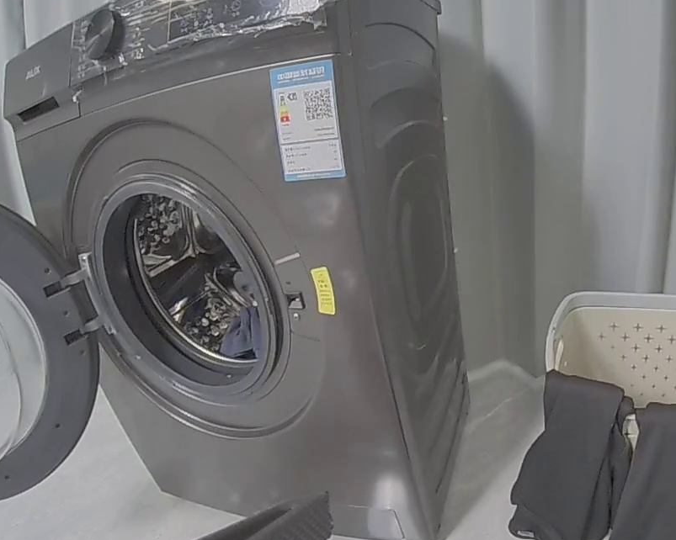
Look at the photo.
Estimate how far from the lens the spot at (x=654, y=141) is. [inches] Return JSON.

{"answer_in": 26.1}

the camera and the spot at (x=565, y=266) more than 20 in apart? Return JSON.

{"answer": true}

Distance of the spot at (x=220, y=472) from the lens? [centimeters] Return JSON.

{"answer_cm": 76.1}

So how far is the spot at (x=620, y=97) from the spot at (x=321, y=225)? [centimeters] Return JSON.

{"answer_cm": 66.8}

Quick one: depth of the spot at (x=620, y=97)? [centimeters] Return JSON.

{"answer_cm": 69.9}

